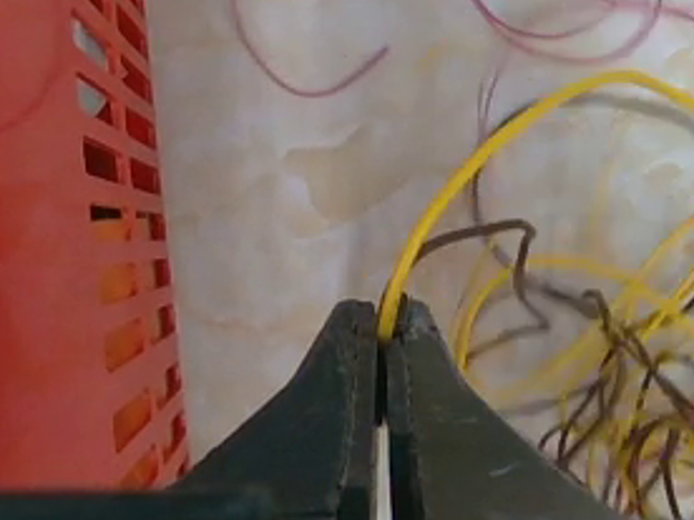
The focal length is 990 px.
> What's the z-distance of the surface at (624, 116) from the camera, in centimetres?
Approximately 32.0 cm.
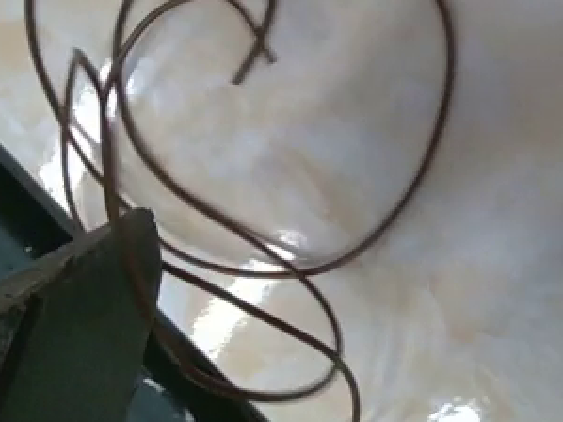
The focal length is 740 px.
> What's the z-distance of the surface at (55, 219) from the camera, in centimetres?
Approximately 22.4 cm.
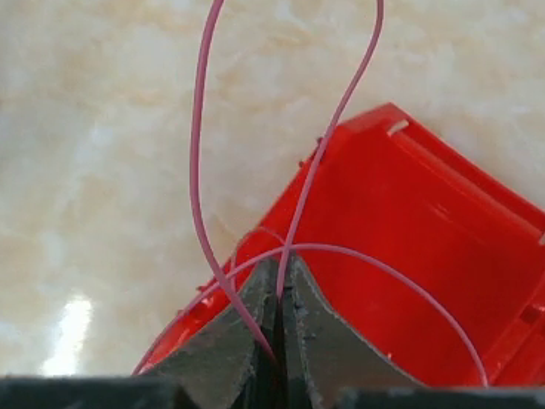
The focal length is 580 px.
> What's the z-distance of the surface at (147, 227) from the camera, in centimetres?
Approximately 35.2 cm.
